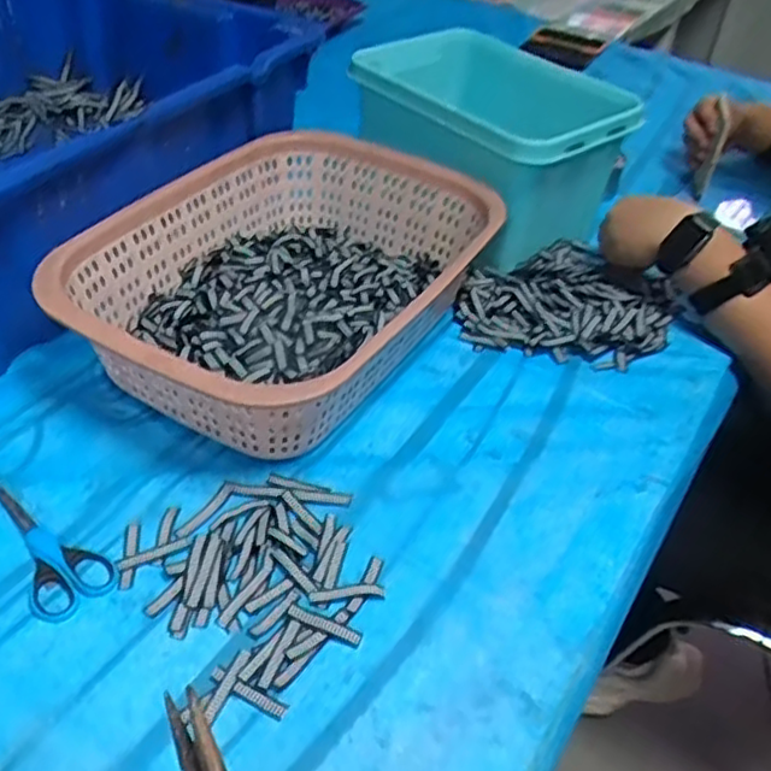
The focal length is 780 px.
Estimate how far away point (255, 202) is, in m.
0.631
